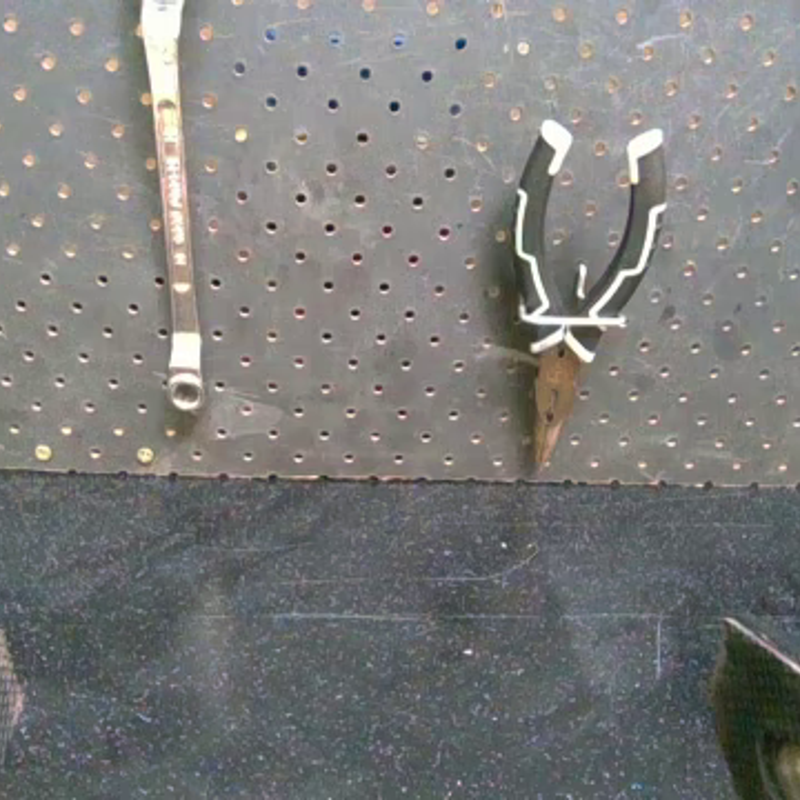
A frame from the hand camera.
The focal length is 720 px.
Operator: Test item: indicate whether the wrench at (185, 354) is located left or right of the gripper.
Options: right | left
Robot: left
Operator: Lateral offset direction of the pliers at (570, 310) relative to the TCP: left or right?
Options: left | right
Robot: right
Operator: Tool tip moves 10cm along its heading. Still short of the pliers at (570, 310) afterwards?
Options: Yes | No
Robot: Yes
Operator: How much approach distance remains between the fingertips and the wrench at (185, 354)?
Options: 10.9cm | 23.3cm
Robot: 23.3cm
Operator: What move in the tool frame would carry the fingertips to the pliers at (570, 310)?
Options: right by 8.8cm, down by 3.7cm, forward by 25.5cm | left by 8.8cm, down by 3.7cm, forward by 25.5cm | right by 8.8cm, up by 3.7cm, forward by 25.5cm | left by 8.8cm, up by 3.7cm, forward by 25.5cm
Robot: right by 8.8cm, down by 3.7cm, forward by 25.5cm
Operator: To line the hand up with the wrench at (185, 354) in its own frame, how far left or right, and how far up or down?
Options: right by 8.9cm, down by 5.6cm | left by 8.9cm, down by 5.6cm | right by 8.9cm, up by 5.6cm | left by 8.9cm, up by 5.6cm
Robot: left by 8.9cm, down by 5.6cm
